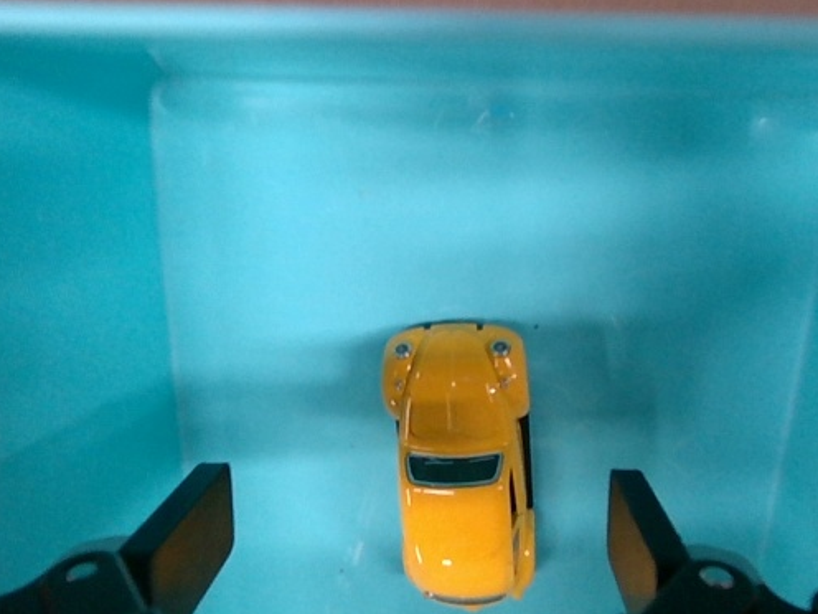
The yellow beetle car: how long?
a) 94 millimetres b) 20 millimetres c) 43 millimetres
a
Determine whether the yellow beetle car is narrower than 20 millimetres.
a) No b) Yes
a
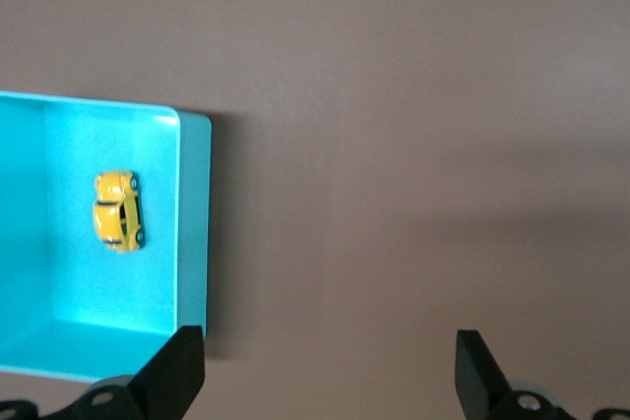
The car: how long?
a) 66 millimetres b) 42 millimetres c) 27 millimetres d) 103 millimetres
d
